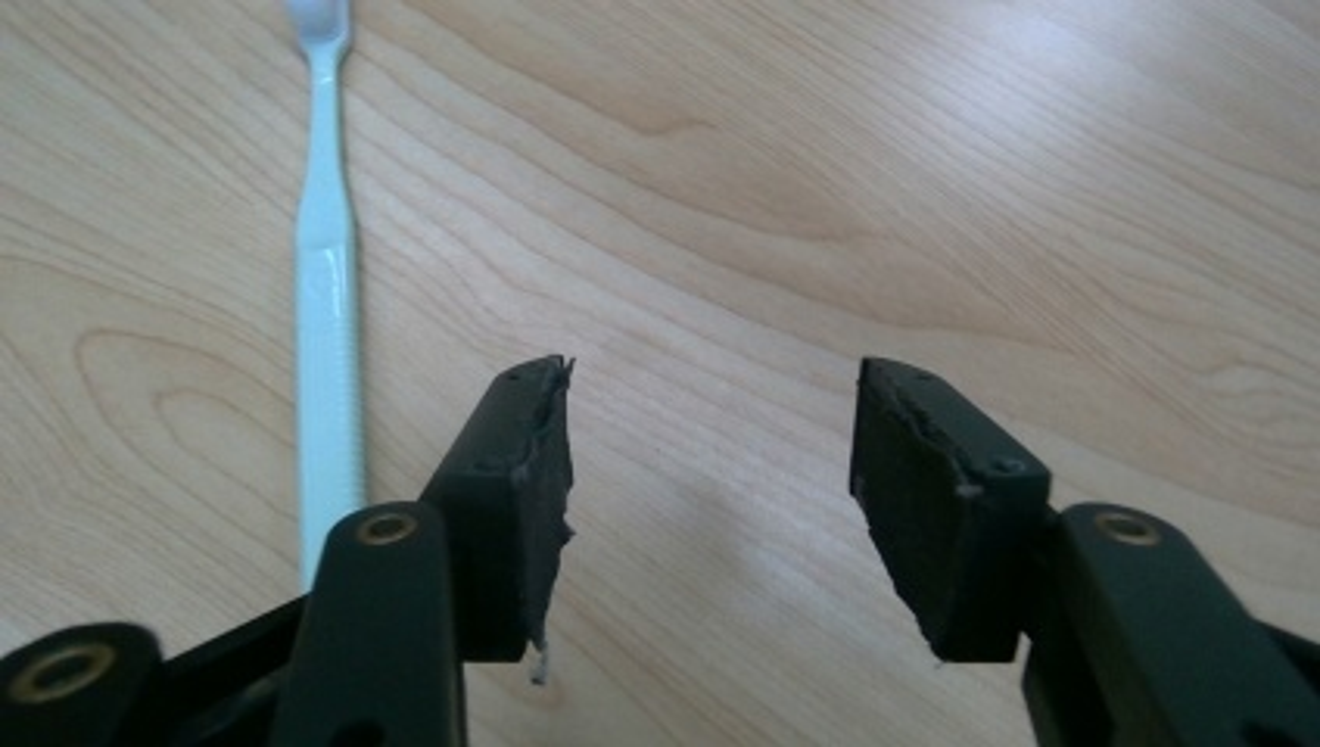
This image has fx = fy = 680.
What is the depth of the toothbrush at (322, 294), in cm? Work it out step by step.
Actual size ≈ 1.2 cm
Edges: (298, 295), (357, 293)
Apparent size = √((357 − 298)² + (295 − 293)²) = 59 px
Depth = focal length × actual size / apparent size = 680 × 1.2 / 59 = 13.8 cm
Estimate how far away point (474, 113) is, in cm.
16.8
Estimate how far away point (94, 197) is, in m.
0.15
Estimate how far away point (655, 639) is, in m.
0.14
